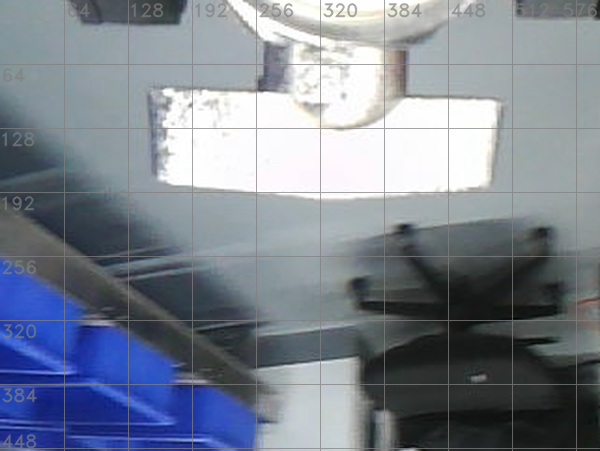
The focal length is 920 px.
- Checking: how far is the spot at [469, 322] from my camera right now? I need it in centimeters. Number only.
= 265
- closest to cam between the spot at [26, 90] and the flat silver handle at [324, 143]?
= flat silver handle at [324, 143]
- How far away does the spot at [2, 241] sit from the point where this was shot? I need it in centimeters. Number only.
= 195
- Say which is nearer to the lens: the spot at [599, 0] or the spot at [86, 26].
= spot at [599, 0]
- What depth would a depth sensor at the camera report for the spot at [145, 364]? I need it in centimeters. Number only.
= 235
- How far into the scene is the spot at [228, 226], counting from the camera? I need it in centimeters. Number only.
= 255
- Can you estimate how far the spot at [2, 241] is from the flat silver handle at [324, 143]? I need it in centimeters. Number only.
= 192
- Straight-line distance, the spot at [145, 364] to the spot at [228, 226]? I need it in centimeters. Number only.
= 44
